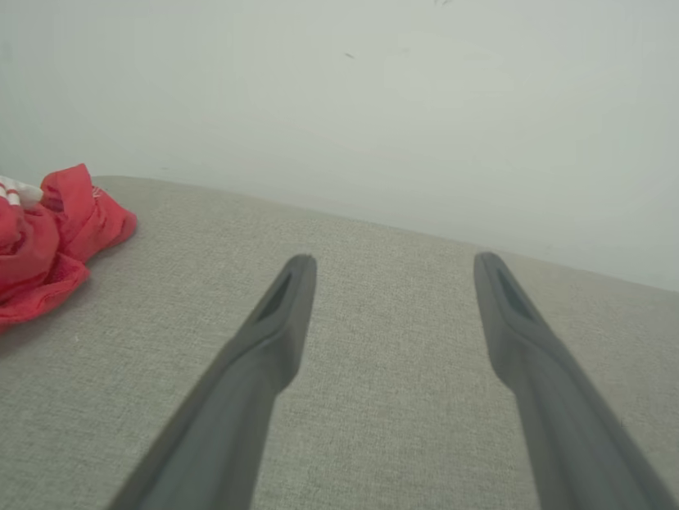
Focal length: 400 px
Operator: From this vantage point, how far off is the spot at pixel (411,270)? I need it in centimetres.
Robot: 39.4 centimetres
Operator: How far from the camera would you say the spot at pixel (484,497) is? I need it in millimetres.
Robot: 216 millimetres
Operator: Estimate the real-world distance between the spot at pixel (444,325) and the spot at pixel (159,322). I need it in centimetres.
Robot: 21.2 centimetres
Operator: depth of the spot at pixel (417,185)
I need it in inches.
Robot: 24.3 inches
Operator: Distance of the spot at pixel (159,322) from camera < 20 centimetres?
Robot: No
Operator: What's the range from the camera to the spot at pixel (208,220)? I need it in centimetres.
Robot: 43.7 centimetres
